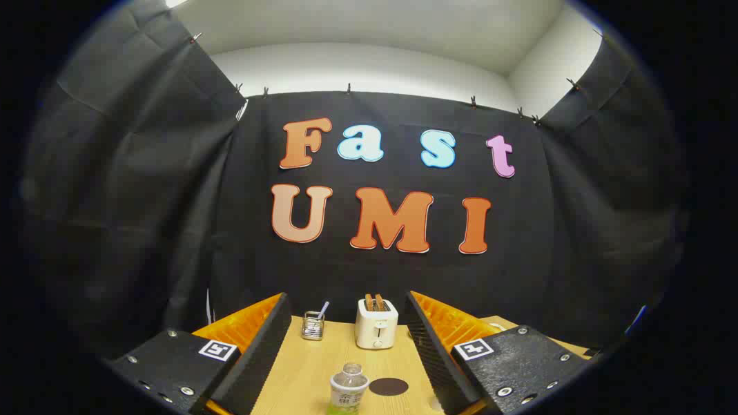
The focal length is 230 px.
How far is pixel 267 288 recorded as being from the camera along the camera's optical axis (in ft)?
2.93

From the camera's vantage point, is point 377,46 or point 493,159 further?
point 377,46

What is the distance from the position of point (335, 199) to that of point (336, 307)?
0.54 m

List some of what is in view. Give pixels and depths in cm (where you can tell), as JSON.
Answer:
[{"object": "white toaster", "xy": [376, 324], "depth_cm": 58.4}, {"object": "bottle", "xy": [347, 394]}, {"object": "dark round coaster", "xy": [389, 387]}, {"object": "small wire holder", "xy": [313, 325]}, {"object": "wooden tabletop", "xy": [295, 386]}]

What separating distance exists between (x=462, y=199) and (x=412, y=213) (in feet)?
0.88

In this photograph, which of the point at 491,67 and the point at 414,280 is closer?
the point at 414,280

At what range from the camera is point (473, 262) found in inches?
36.90

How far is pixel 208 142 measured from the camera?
2.894 feet

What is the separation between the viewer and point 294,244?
941 mm

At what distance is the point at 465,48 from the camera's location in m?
1.75

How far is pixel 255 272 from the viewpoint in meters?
0.91

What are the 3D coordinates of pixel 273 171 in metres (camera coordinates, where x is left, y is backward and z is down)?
(0.470, -1.031, -0.202)

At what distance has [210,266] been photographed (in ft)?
2.76

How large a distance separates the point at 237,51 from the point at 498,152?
10.287ft

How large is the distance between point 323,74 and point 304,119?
1061mm

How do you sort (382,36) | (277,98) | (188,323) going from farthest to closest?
(382,36) → (277,98) → (188,323)

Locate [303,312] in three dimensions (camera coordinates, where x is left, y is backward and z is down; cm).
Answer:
(27.6, -86.3, 53.2)

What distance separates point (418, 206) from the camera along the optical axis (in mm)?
975
